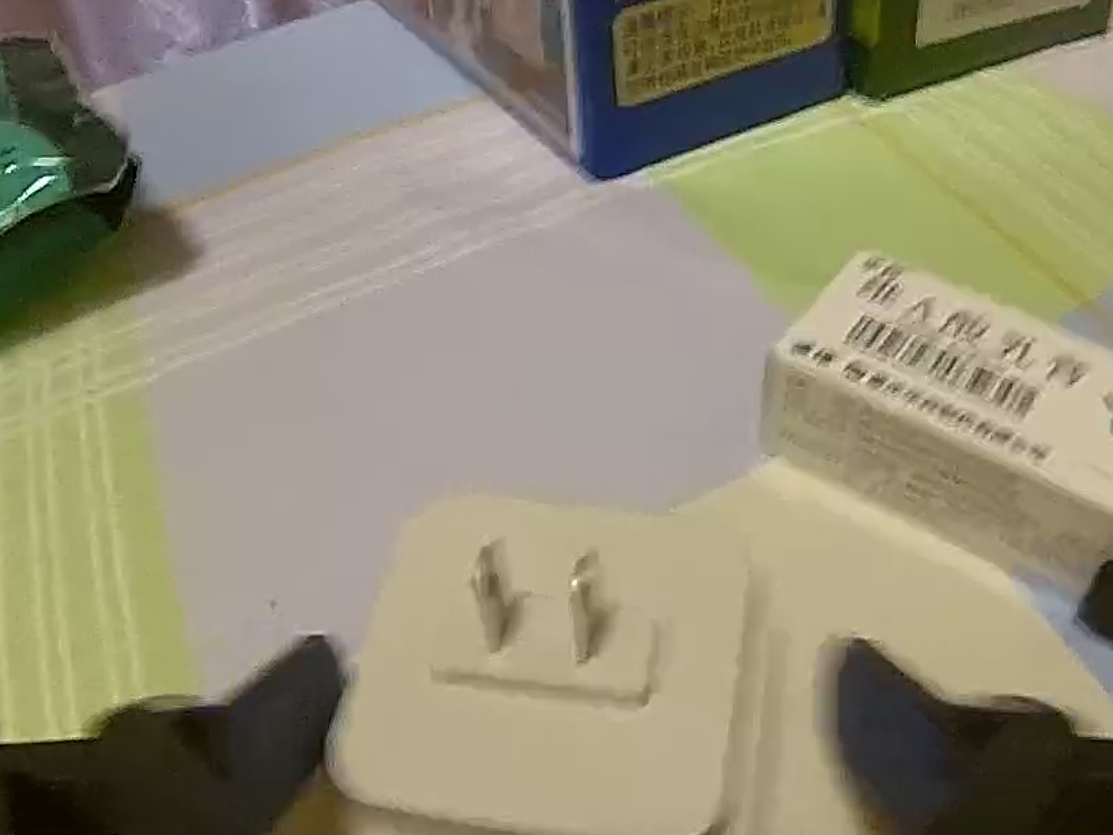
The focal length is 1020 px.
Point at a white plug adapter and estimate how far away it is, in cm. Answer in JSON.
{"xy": [549, 728], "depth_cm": 13.3}
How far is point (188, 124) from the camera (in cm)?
32.0
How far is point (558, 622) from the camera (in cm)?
13.9
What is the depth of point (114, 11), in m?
1.024
